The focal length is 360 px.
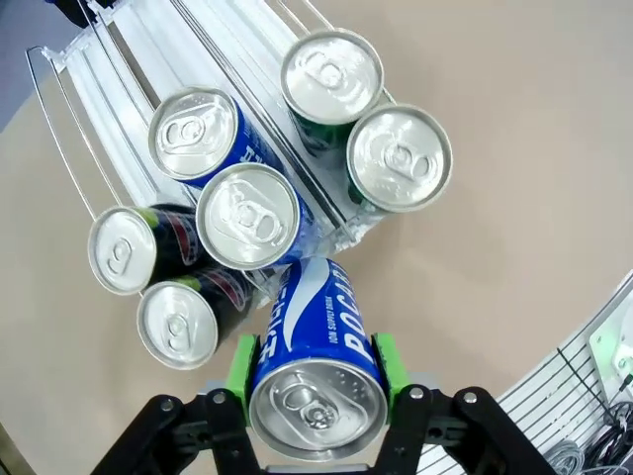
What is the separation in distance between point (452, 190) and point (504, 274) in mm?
96

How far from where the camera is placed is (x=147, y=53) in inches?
11.94

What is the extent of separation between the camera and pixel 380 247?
0.310 m

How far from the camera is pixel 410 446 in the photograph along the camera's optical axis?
7.9 cm

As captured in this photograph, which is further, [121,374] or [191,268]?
[121,374]

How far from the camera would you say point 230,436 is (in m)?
0.083

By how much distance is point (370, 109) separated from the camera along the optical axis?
0.544 feet

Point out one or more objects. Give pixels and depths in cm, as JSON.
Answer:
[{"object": "dispenser", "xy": [110, 69], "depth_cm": 30.5}, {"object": "blue can", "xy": [314, 341], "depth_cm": 12.0}]

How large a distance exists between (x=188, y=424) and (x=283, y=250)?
0.086 metres

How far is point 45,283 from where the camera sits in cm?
32.4

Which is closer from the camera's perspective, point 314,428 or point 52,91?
point 314,428

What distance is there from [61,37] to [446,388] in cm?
58.9

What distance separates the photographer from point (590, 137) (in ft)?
0.971

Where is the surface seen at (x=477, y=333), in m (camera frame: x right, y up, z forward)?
(0.153, -0.090, 0.310)

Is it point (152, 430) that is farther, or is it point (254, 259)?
point (254, 259)

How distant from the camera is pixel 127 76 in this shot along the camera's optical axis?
305 millimetres

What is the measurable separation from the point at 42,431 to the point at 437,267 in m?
0.551

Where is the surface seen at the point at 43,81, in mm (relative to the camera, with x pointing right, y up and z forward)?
(-339, 196, 313)
